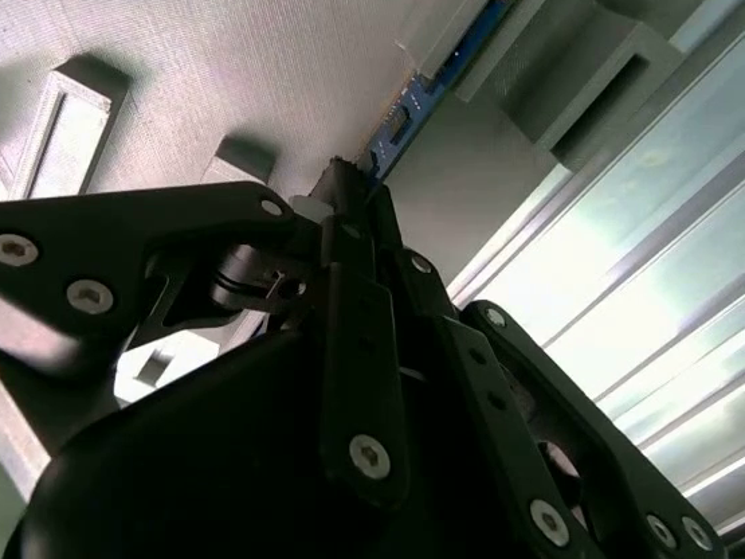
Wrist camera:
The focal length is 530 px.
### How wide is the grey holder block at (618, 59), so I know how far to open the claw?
I'd say 0.023 m.

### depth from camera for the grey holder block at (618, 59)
Looks like 0.121 m.

